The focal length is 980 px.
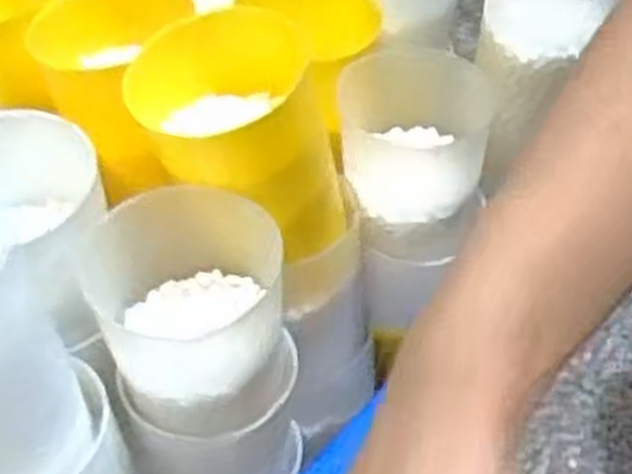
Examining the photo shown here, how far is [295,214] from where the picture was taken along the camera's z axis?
0.361m

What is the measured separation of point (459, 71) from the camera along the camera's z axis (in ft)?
1.354

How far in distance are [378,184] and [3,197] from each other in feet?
0.463

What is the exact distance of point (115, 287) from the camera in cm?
36.1

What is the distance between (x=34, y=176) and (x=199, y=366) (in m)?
0.108

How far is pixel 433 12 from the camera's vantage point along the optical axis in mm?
463

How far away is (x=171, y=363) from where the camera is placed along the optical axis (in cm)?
33.0

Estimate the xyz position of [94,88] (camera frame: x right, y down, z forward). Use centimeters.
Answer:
(-7.9, -5.4, 37.4)

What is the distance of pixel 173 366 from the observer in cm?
33.0

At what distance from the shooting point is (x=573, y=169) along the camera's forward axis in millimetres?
266

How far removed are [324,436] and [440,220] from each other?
111 millimetres

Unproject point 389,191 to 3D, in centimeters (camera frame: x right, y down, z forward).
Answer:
(3.0, -1.8, 40.0)

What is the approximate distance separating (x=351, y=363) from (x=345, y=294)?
4.2cm

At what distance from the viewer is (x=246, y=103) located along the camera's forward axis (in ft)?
1.250

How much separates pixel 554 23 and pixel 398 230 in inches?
4.20

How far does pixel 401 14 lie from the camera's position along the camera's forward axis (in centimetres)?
46.1

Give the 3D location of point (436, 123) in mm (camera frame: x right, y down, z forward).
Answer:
(53, -50, 430)
